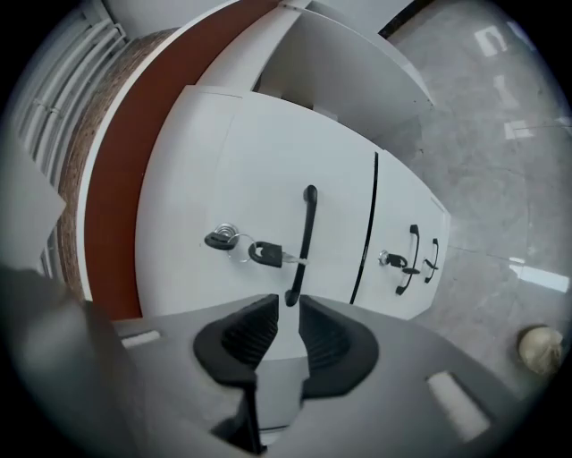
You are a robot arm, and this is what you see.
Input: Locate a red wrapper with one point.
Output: Red wrapper not visible
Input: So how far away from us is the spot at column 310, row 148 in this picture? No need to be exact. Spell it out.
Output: Fifteen centimetres
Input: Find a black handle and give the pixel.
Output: column 306, row 233
